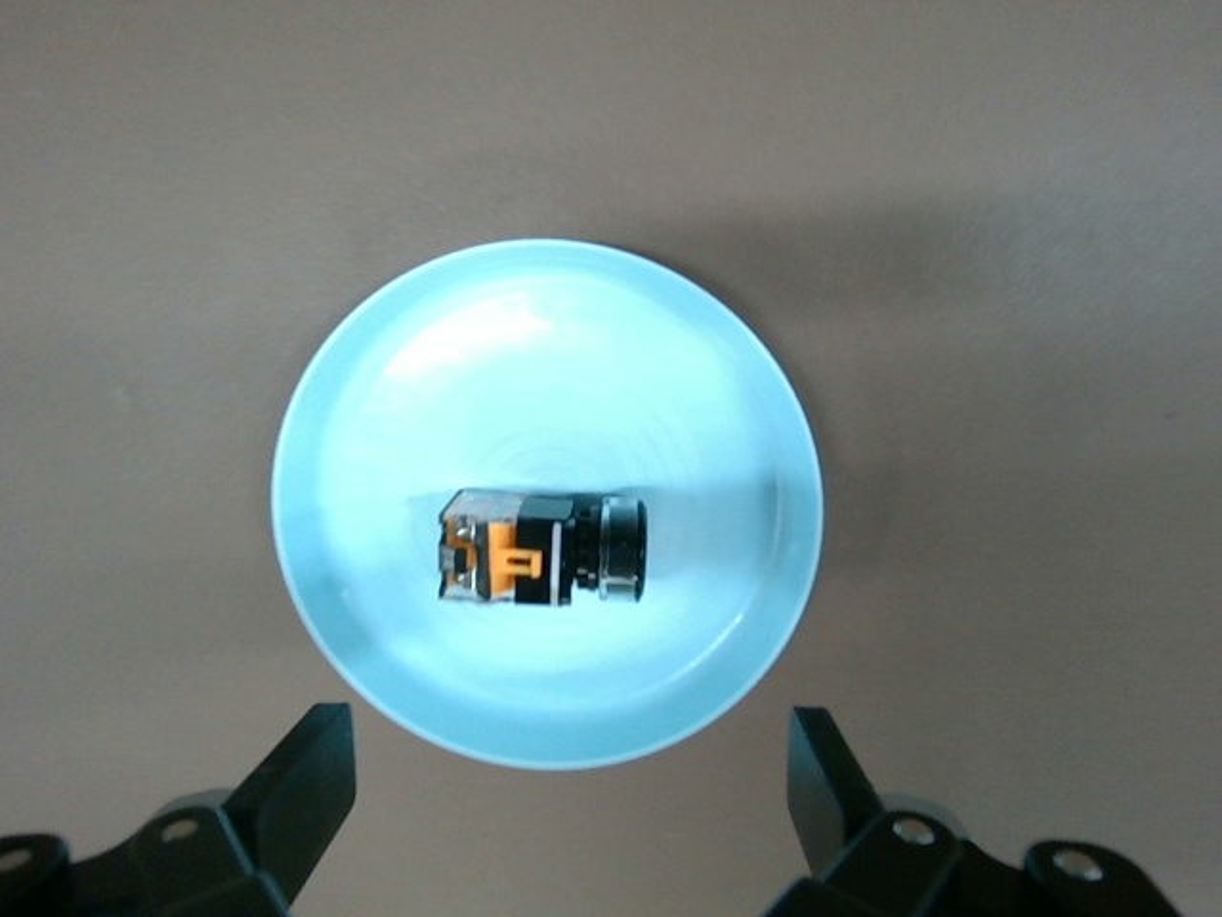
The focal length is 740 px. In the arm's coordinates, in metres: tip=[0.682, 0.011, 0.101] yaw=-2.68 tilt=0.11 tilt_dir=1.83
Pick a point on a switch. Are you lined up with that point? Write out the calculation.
Switch: at (545, 551)
Spot straight below the gripper: (594, 582)
Offset right in the image: about -0.013 m
Offset up in the image: about 0.023 m
Image right, in the arm's axes = (cos(yaw), sin(yaw)) = (cos(-2.68), sin(-2.68)) = (-0.895, -0.445)
Image up, in the arm's axes = (-sin(yaw), cos(yaw)) = (0.445, -0.895)
Move = offset right * image right + offset up * image up = -0.013 * (-0.895, -0.445) + 0.023 * (0.445, -0.895) = (0.022, -0.015) m
Goal = tip + move = (0.682, 0.011) + (0.022, -0.015) = (0.704, -0.004) m
Length of the move = sqrt(0.022^2 + (-0.015)^2) = 0.027 m
Lined up (within 0.02 m)? 0.027 >= 0.02, so no
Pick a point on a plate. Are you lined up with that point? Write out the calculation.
Plate: at (382, 383)
Spot straight below the gripper: (594, 582)
Offset right in the image: about -0.068 m
Offset up in the image: about 0.074 m
Image right, in the arm's axes = (cos(yaw), sin(yaw)) = (cos(-2.68), sin(-2.68)) = (-0.895, -0.445)
Image up, in the arm's axes = (-sin(yaw), cos(yaw)) = (0.445, -0.895)
Move = offset right * image right + offset up * image up = -0.068 * (-0.895, -0.445) + 0.074 * (0.445, -0.895) = (0.094, -0.036) m
Goal = tip + move = (0.682, 0.011) + (0.094, -0.036) = (0.776, -0.025) m
Length of the move = sqrt(0.094^2 + (-0.036)^2) = 0.101 m
Lined up (within 0.02 m)? 0.101 >= 0.02, so no
